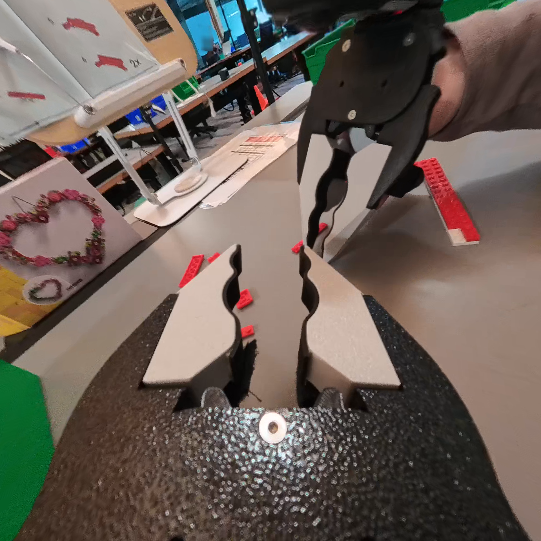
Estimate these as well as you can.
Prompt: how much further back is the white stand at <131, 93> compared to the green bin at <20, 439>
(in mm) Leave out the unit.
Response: 153

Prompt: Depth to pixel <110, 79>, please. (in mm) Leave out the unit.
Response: 313

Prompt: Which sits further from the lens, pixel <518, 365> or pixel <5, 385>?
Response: pixel <5, 385>

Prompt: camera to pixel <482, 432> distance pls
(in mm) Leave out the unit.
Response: 112

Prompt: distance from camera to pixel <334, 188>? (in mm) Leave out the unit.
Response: 209

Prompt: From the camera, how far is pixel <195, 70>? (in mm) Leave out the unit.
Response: 412

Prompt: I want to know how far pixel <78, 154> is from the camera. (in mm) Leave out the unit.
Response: 2973

